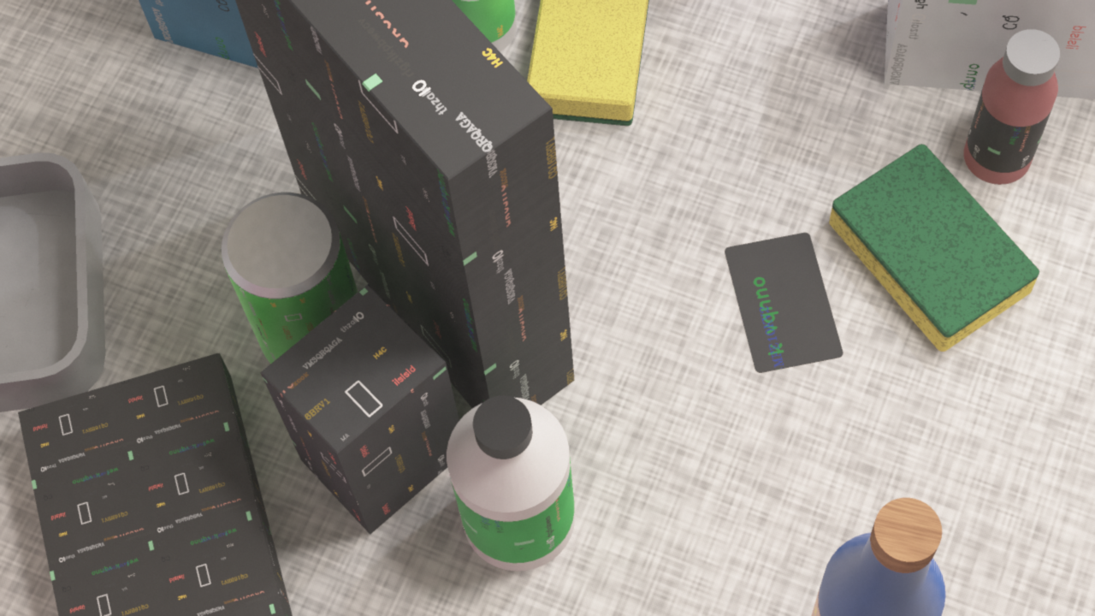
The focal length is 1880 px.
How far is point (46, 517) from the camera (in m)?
1.066
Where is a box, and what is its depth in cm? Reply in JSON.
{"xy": [429, 177], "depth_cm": 85.4}
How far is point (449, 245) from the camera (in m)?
0.904
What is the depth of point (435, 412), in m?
1.028
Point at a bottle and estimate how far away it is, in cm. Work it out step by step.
Location: (1013, 109)
Edge pixels: (980, 95), (1048, 117)
Apparent size = sqrt((1048 - 980)**2 + (117 - 95)**2) = 71 px
True size ~ 4.1 cm
Depth = focal length * true size / apparent size = 1880 * 4.1 / 71 = 108.6 cm
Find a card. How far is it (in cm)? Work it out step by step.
Location: (783, 302)
Edge pixels: (741, 313), (825, 291)
Apparent size = sqrt((825 - 741)**2 + (313 - 291)**2) = 87 px
True size ~ 5.3 cm
Depth = focal length * true size / apparent size = 1880 * 5.3 / 87 = 114.5 cm
